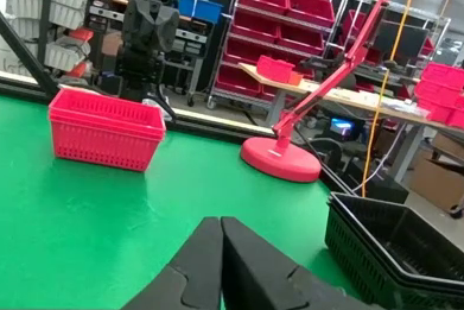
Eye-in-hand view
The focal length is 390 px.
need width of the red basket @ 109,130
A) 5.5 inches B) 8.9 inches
A) 5.5 inches
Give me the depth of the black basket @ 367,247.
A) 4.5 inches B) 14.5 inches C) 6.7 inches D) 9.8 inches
B) 14.5 inches
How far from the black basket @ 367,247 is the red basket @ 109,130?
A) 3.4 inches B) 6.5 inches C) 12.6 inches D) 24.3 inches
C) 12.6 inches
